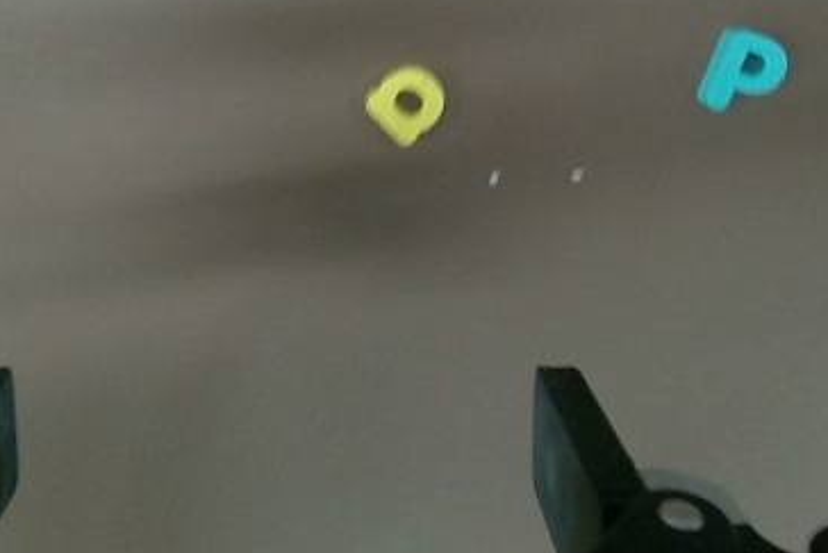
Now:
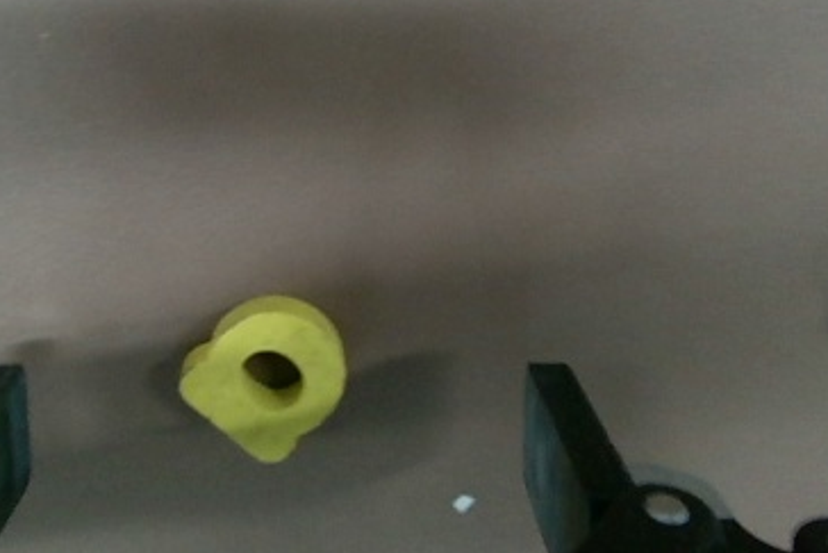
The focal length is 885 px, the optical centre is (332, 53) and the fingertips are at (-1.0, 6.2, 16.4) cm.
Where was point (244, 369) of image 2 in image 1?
[395, 100]
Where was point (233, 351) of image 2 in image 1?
[389, 90]
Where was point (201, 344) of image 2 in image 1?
[373, 87]
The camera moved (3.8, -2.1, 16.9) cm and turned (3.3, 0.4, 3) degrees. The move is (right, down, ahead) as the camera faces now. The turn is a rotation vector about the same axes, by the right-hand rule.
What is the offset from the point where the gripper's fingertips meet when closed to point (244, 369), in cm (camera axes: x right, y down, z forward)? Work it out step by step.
Same point in image 1: (395, 100)
Lens distortion: small
Without the rotation = (395, 100) rotated by (-3.3, -0.4, -3) degrees = (393, 148)
Disparity in y = 148 - 369 = -221 px
Pixels from centre = 148 - 53 = 95 px
Depth = (focal length × move down - pixels from centre × move ahead) / disparity = (885 × (-2.1) - 95 × 16.9) / (-221) = (-1858.5 - 1605.5) / (-221) = -3464 / (-221) = 15.7 cm
Right of the camera = (x - centre x) × depth / focal length = (244 - 332) × 15.7 / 885 = -1.6 cm
Down from the camera = (y - centre y) × depth / focal length = (369 - 53) × 15.7 / 885 = 5.6 cm
Offset = (right, down, depth) - fingertips = (-1.6, 5.6, 15.7) - (-1.0, 6.2, 16.4) = (-0.6, -0.6, -0.7) cm
Between the fingers? yes
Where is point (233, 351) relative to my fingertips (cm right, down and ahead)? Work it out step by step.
Same point in image 1: (389, 90)
Lens distortion: small
Without the rotation = (389, 90) rotated by (-3.3, -0.4, -3) degrees = (386, 138)
Disparity in y = 138 - 351 = -213 px
Pixels from centre = 138 - 53 = 85 px
Depth = (focal length × move down - pixels from centre × move ahead) / disparity = (885 × (-2.1) - 85 × 16.9) / (-213) = (-1858.5 - 1436.5) / (-213) = -3295 / (-213) = 15.5 cm
Right of the camera = (x - centre x) × depth / focal length = (233 - 332) × 15.5 / 885 = -1.7 cm
Down from the camera = (y - centre y) × depth / focal length = (351 - 53) × 15.5 / 885 = 5.2 cm
Offset = (right, down, depth) - fingertips = (-1.7, 5.2, 15.5) - (-1.0, 6.2, 16.4) = (-0.7, -1.0, -0.9) cm
Between the fingers? maybe
